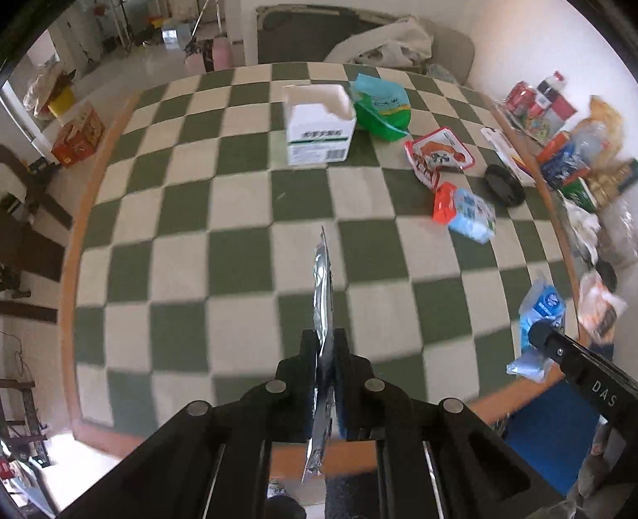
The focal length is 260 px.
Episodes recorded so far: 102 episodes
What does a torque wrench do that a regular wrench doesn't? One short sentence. It lets you tighten a fastener to a specific torque.
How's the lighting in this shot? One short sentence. The scene is brightly lit, with the floor at left looking washed out.
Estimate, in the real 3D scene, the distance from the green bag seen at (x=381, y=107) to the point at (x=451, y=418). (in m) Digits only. 0.424
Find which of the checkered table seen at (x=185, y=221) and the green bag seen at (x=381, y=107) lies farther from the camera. green bag
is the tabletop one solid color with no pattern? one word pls No
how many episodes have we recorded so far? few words 102 episodes
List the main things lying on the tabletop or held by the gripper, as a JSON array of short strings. ["white box", "green packet", "red and white packet", "red and blue packet", "black round object", "blue and white packet", "silver foil strip"]
